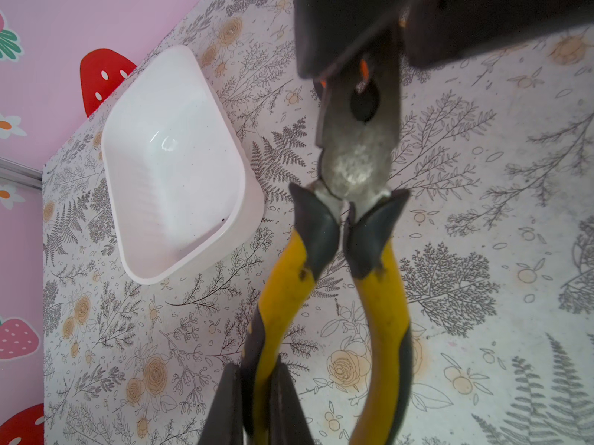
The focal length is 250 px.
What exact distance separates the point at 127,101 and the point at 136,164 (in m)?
0.073

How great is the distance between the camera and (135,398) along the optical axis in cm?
26.6

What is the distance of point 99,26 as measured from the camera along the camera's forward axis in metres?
0.368

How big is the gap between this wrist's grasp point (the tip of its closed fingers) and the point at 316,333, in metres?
0.131

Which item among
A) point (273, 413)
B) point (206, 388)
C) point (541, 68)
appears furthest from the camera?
point (206, 388)

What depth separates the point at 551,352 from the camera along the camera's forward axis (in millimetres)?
171

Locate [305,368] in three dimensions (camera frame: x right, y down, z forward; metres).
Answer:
(0.006, 0.117, 0.212)

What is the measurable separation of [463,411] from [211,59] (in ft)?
1.396

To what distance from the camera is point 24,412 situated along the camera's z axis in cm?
34.8

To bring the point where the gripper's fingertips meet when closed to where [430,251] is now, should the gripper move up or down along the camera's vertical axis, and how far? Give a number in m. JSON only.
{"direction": "up", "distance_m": 0.033}

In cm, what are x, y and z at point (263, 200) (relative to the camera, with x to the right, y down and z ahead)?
(-3.5, -2.0, 24.5)

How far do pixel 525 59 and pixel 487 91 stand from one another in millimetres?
29

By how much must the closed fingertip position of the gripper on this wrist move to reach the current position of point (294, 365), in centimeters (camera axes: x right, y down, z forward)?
(0.9, 6.4, 12.3)

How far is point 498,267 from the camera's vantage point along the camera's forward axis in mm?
188

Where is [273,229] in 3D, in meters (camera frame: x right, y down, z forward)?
(-0.025, 0.007, 0.250)

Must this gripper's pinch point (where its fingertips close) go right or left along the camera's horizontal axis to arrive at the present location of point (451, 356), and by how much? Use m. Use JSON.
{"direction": "right", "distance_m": 0.117}

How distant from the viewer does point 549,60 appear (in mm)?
206

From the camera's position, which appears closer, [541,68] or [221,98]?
[541,68]

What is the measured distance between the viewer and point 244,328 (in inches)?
9.37

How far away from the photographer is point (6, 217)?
1.429ft

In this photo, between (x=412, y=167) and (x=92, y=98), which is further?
(x=92, y=98)

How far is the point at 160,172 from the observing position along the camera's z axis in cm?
32.6

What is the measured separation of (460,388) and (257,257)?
0.180m

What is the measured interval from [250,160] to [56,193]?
439 mm

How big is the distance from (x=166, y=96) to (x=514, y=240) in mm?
370

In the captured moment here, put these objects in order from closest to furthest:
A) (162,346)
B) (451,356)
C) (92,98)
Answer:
(451,356) → (162,346) → (92,98)

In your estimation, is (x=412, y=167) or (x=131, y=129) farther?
(x=131, y=129)
